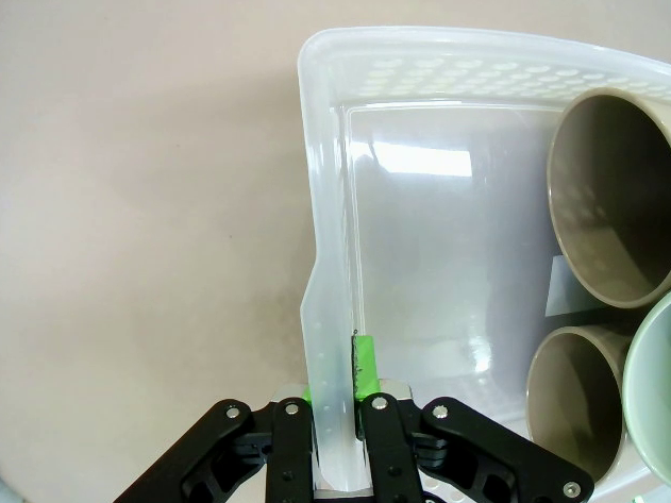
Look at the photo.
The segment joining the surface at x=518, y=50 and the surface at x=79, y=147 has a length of 215 mm.
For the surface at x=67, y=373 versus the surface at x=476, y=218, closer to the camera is the surface at x=476, y=218.
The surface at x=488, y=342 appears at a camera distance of 189 mm.
